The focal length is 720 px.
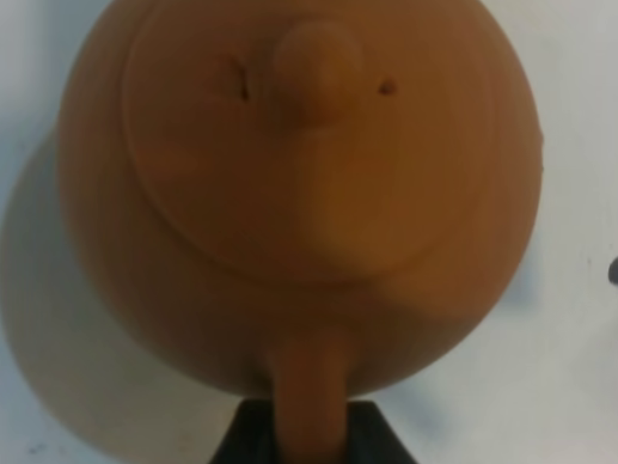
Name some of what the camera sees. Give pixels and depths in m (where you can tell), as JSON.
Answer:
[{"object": "saucer", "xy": [62, 350], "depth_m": 0.198}, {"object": "teapot", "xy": [301, 172]}]

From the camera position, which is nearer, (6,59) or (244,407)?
(244,407)

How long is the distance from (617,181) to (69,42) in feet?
0.492

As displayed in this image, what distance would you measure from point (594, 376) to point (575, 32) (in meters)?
0.088

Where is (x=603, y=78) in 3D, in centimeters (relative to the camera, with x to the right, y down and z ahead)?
(7.4, -3.9, 18.8)

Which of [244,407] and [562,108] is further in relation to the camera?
[562,108]

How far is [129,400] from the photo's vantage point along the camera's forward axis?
196 mm

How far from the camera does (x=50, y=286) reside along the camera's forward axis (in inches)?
7.75

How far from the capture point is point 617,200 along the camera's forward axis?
7.39 inches

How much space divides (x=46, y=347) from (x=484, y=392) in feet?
0.390

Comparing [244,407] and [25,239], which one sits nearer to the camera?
[244,407]

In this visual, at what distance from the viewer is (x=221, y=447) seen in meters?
0.102

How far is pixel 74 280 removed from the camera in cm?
19.5

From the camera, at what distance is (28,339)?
19.9cm

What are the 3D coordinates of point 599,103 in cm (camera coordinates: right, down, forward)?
(7.4, -3.3, 18.8)

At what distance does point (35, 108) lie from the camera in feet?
0.661

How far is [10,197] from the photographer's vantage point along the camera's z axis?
0.654 ft

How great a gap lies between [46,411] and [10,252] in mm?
46
